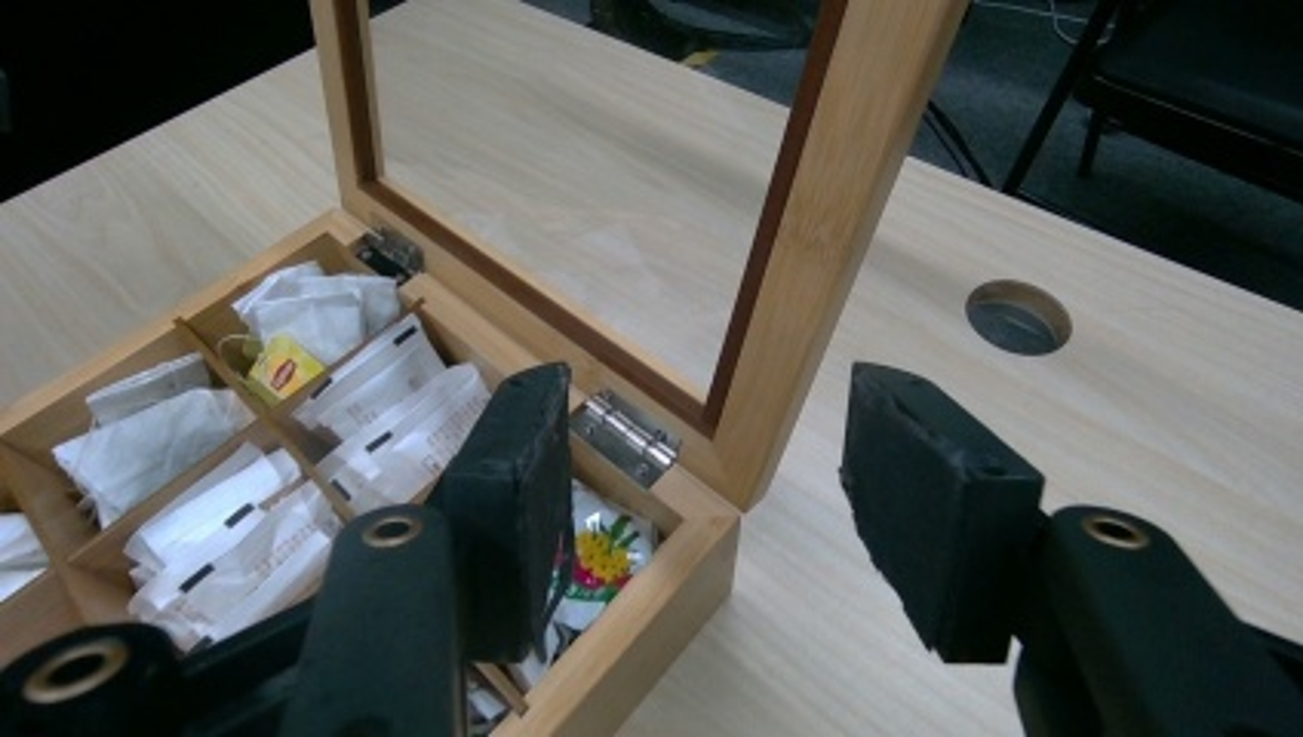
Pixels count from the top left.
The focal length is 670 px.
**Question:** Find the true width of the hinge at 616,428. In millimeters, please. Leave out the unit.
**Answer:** 18

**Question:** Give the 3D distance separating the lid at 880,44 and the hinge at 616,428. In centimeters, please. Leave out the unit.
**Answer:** 13.9

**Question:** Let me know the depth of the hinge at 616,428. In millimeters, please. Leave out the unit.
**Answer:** 223

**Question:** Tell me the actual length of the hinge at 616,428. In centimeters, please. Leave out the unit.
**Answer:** 3.8

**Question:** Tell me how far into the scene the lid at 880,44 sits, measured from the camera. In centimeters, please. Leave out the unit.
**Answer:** 12.3

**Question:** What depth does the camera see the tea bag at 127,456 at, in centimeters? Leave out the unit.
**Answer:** 22.6

